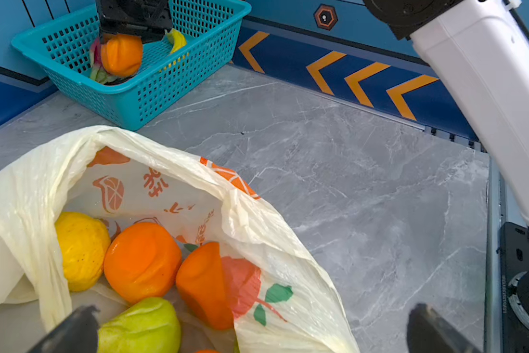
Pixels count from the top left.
<question>Would swinging the camera right bring the lemon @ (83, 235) closer to the middle of the image?</question>
<answer>No.</answer>
<question>Suppose you stand behind the camera facing the same way. Which shoulder, right or left, is the lemon closer to?</question>
<answer>Left.</answer>
